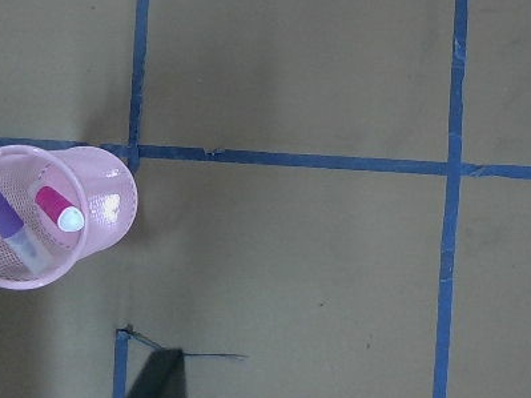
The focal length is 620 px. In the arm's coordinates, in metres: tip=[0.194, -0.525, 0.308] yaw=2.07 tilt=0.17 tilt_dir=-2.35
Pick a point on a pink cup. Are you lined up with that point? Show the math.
Pink cup: pixel (85, 173)
Spot straight below the gripper: (362, 235)
Error right in the picture ≈ -0.182 m
Error up in the picture ≈ 0.051 m
Picture right, in the arm's axes = (cos(yaw), sin(yaw)) = (cos(2.07), sin(2.07)) = (-0.479, 0.878)
Picture up, in the arm's axes = (-sin(yaw), cos(yaw)) = (-0.878, -0.479)
Move = error right × picture right + error up × picture up = -0.182 × (-0.479, 0.878) + 0.051 × (-0.878, -0.479) = (0.042, -0.184) m
Target = tip + move = (0.194, -0.525) + (0.042, -0.184) = (0.236, -0.709) m
Distance to move = √(0.042² + (-0.184)²) = 0.189 m
Lined up (within 0.02 m)? 0.189 ≥ 0.02, so no
